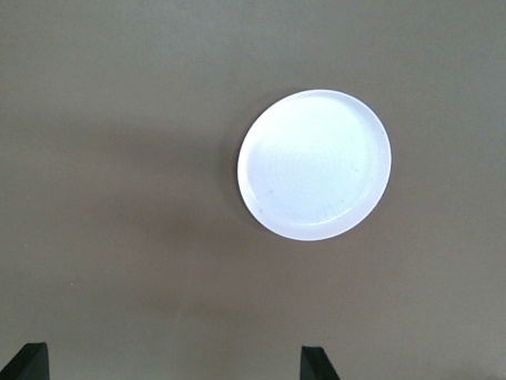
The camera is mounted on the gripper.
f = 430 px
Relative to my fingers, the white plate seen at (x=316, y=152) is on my right.
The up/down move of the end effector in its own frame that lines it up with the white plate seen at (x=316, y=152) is 2.9 inches up.
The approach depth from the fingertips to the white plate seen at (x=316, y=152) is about 14.5 inches.
